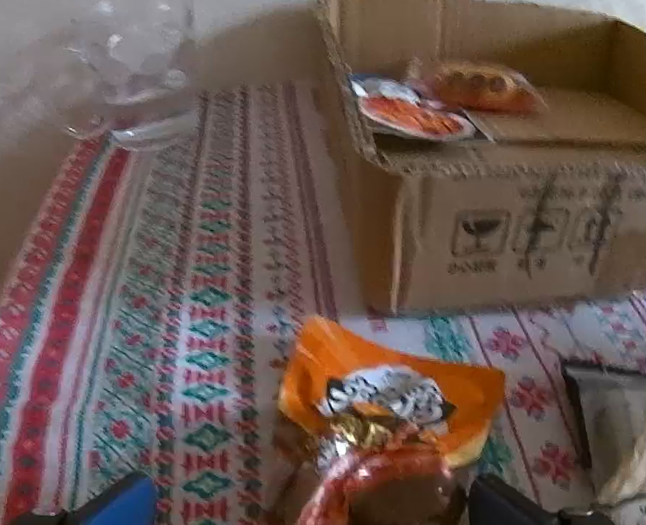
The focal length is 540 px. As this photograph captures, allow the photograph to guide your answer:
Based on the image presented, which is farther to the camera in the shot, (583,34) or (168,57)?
(583,34)

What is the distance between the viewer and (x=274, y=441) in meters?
0.170

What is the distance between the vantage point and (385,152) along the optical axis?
0.287m

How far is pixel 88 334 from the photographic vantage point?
0.692 ft

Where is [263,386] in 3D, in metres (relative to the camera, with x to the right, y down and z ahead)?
(-0.021, 0.044, 0.189)

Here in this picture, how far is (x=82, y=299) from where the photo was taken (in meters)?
0.229

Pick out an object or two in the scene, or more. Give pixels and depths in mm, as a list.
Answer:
- cardboard box (572, 213): 182 mm
- desk (173, 299): 224 mm
- orange crinkled snack packet (377, 445): 134 mm

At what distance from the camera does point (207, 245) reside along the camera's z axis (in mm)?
254

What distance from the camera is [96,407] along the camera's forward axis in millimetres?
181

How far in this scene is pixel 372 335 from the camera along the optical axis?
20.6 centimetres

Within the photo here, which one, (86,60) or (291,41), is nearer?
(86,60)

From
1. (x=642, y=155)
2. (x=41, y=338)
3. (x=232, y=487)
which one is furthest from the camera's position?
(x=642, y=155)

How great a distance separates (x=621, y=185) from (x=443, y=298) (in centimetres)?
8.3

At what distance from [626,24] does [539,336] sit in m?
0.316

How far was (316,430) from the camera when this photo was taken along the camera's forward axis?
13.9cm

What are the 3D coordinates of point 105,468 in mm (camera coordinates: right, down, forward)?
(-74, 68, 161)

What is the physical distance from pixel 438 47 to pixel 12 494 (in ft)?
1.275

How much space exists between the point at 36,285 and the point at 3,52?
237 mm
